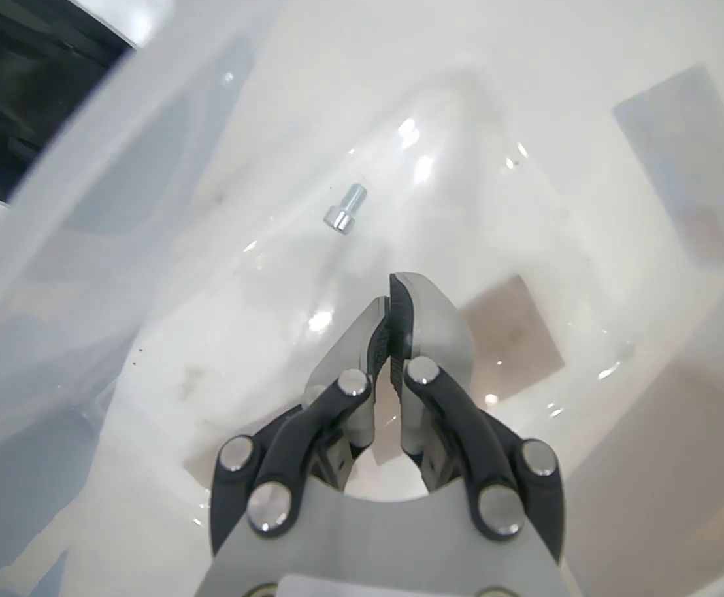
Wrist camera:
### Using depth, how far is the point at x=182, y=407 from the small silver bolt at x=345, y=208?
Around 14.1 centimetres

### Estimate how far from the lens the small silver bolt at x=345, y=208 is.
Around 14.1 centimetres

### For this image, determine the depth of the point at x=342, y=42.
Around 12.1 centimetres

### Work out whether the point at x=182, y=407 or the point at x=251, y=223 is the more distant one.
The point at x=182, y=407

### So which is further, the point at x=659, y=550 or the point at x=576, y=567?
The point at x=576, y=567

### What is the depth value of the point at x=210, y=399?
Around 17.2 centimetres

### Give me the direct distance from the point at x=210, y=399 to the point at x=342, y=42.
Around 18.2 centimetres

